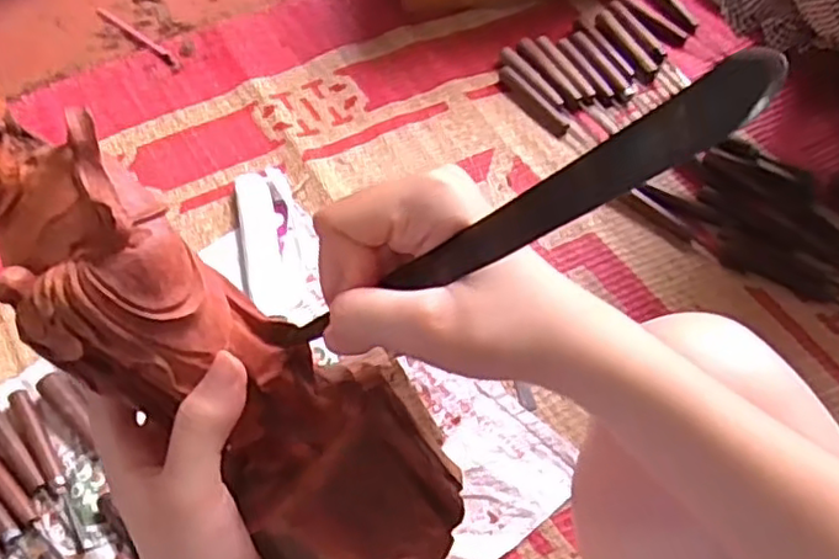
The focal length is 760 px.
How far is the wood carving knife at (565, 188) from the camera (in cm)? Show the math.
Edges: (425, 289), (787, 58)
Actual size parallel to the image plane ≈ 14.2 cm
Size in pixels = √((787 − 425)² + (289 − 58)²) = 429 px
Distance from the camera = focal length × actual size / size in pixels = 760 × 14.2 / 429 = 25.2 cm
